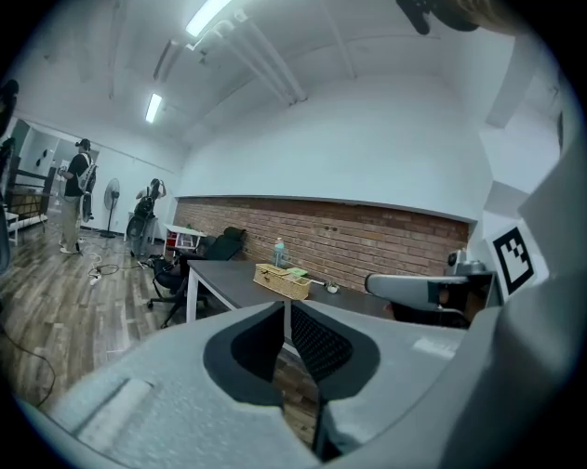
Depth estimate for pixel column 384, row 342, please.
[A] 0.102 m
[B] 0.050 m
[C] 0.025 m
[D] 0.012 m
[B]
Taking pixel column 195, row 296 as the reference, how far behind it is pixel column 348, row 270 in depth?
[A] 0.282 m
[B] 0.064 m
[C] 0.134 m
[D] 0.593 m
[A]
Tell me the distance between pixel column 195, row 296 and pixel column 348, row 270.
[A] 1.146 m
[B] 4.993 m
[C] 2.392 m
[A]
